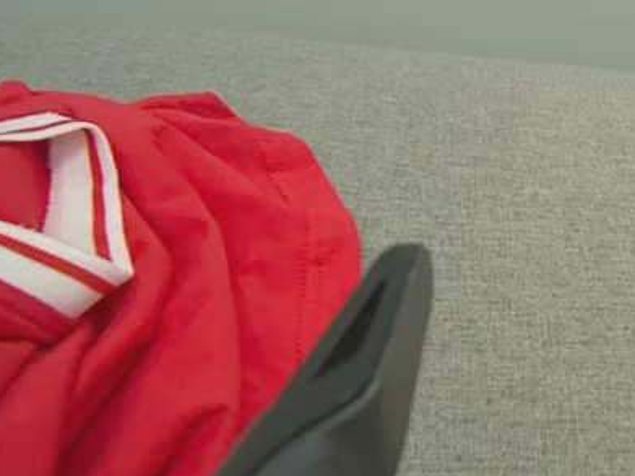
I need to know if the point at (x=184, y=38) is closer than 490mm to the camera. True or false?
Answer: True.
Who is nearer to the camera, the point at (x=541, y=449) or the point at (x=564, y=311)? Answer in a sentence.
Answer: The point at (x=541, y=449) is nearer.
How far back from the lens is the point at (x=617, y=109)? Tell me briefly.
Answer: Depth: 323mm.
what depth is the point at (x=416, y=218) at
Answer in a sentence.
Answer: I'd say 264mm.
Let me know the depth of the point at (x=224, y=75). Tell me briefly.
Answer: Approximately 345mm.
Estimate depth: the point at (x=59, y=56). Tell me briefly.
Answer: About 360mm from the camera.
